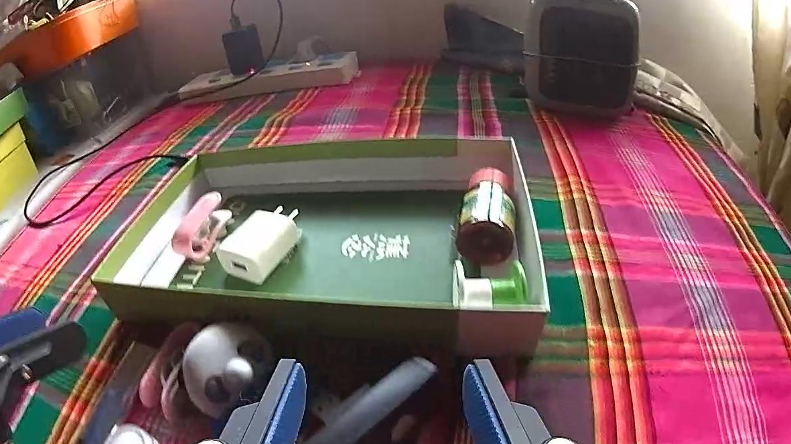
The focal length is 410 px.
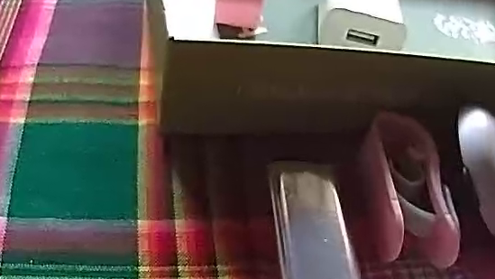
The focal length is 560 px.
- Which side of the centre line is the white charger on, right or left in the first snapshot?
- left
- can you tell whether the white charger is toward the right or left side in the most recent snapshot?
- right
